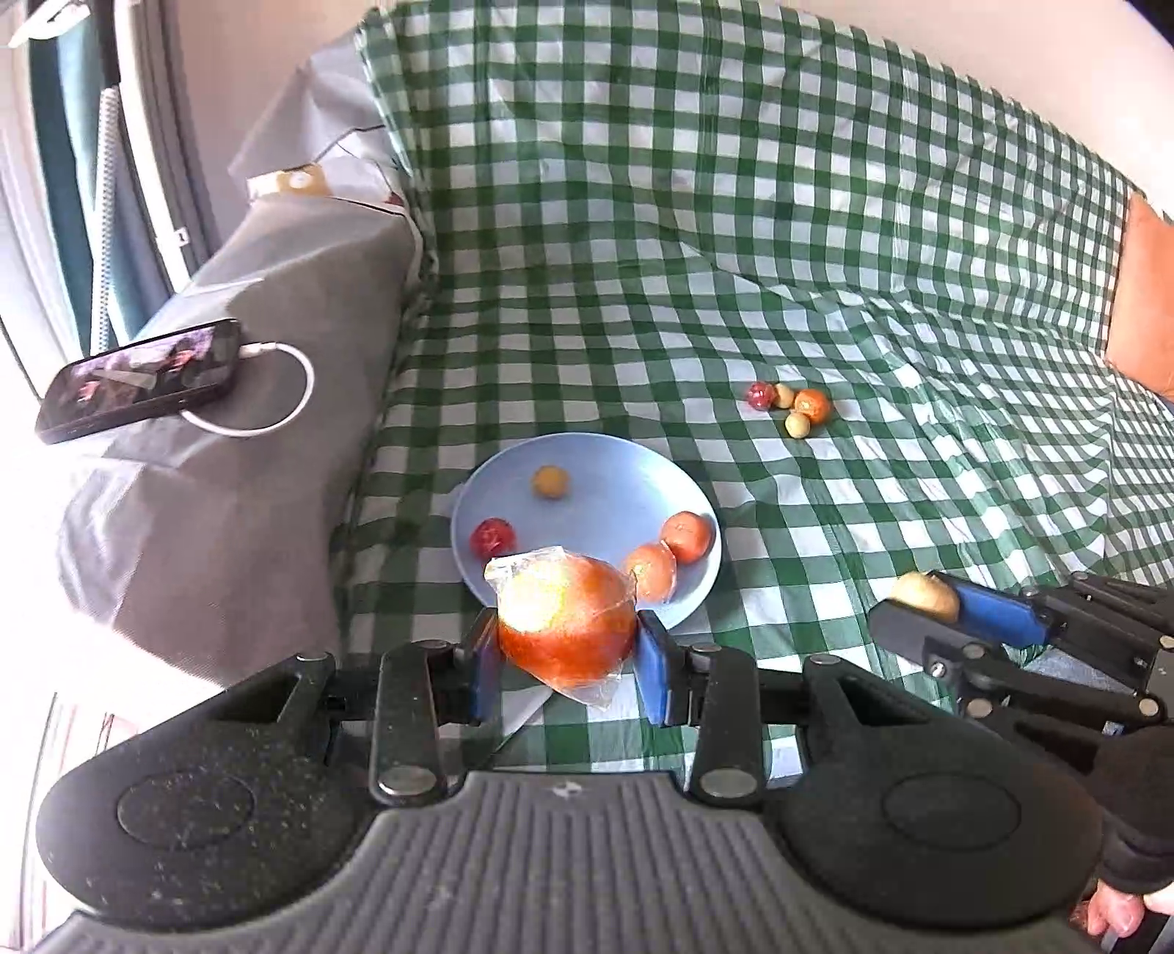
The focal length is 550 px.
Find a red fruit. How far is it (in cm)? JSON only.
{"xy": [492, 538], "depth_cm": 37.4}
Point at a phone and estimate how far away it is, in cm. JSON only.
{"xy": [140, 380], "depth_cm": 25.6}
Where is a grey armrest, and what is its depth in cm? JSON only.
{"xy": [294, 294], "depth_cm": 36.0}
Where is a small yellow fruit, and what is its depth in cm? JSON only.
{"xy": [551, 483], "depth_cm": 42.2}
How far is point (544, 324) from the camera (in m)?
0.61
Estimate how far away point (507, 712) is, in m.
0.32
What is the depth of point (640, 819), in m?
0.05
